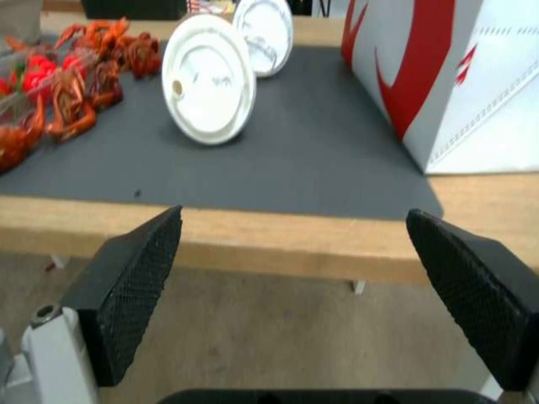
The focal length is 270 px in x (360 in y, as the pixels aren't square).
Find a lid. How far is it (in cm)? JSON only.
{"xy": [208, 82], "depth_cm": 25.1}
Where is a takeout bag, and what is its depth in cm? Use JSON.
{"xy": [448, 68], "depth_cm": 20.5}
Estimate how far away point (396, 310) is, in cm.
108.4
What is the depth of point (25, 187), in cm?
23.2
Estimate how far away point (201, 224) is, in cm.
20.4
